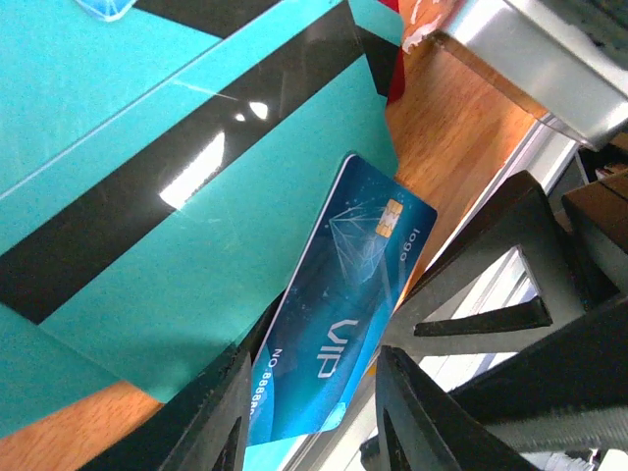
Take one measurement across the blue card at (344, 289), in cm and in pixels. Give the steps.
Real size ≈ 8.4 cm
Endpoints: (275, 440), (394, 181)
Size in pixels = sqrt((394 - 275)^2 + (440 - 181)^2) = 285 px
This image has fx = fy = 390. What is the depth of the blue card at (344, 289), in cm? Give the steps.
Distance = focal length * real size / size in pixels = 390 * 8.4 / 285 = 11.5 cm
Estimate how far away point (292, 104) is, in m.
0.08
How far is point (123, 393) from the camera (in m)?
0.08
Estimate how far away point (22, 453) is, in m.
0.07
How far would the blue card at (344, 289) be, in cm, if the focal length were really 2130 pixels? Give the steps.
Distance = focal length * real size / size in pixels = 2130 * 8.4 / 285 = 62.8 cm
